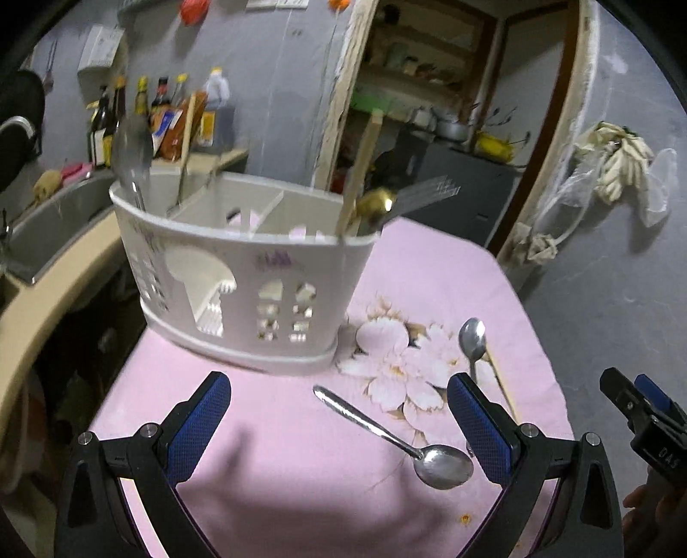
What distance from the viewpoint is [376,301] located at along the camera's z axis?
28.9 centimetres

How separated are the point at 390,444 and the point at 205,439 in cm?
14.2

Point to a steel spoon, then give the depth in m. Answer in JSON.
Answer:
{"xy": [399, 438], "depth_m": 0.179}

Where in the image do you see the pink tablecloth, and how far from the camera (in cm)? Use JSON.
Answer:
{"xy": [266, 429], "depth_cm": 16.8}

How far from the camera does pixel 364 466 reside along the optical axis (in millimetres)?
159

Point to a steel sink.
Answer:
[47, 228]

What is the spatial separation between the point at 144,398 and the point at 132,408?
1.4cm

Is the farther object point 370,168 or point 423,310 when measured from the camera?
point 370,168

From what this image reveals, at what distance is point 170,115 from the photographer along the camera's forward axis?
0.481 meters

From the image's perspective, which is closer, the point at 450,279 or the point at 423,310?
the point at 423,310

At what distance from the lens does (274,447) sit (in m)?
0.159

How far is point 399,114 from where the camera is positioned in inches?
60.52

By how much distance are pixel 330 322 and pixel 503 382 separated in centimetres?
21.4

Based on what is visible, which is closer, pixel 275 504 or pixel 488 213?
pixel 275 504

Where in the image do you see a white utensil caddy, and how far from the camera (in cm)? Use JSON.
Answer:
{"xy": [240, 274], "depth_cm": 13.3}

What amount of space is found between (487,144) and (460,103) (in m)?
0.811

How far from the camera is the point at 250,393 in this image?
186 mm

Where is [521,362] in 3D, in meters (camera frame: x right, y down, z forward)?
(0.235, 0.082, 0.275)

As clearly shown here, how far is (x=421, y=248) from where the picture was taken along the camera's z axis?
406 mm

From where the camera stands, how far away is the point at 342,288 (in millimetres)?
155

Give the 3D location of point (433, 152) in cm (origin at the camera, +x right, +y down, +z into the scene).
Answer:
(38.7, -60.9, 92.4)
